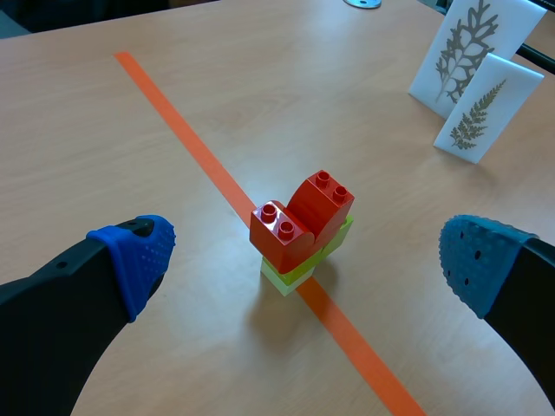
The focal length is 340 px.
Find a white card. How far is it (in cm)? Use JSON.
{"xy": [501, 84], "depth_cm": 34.0}
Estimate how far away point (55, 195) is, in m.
0.31
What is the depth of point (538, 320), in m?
0.08
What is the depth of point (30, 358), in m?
0.06
